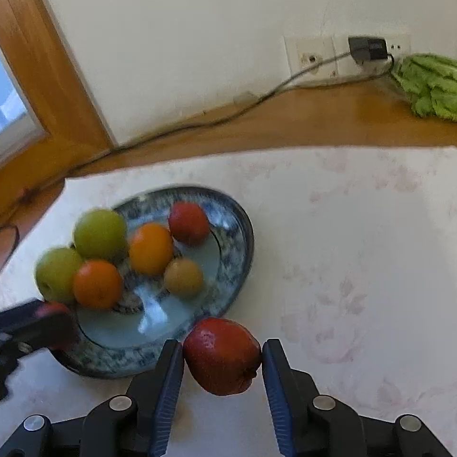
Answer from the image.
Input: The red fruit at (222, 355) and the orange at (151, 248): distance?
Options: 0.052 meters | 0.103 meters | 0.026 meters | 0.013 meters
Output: 0.103 meters
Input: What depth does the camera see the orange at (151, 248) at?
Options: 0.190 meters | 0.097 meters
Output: 0.190 meters
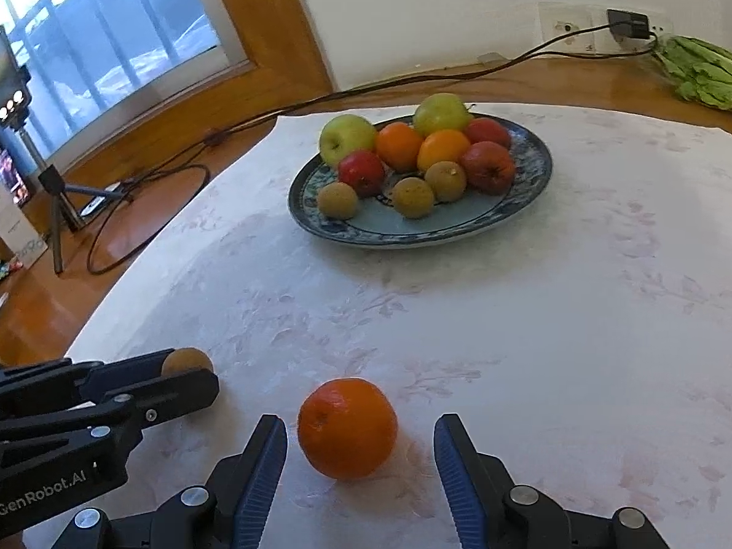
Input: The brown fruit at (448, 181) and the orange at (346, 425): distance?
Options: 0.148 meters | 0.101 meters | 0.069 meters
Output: 0.148 meters
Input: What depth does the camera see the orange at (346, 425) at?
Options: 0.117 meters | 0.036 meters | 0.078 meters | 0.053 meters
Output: 0.117 meters
